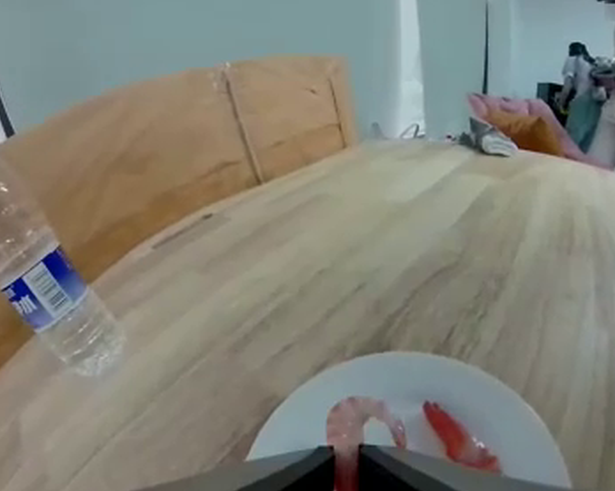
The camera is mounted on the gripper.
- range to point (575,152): 90 cm
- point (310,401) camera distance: 13 cm
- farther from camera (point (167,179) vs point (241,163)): point (241,163)
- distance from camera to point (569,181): 39 cm
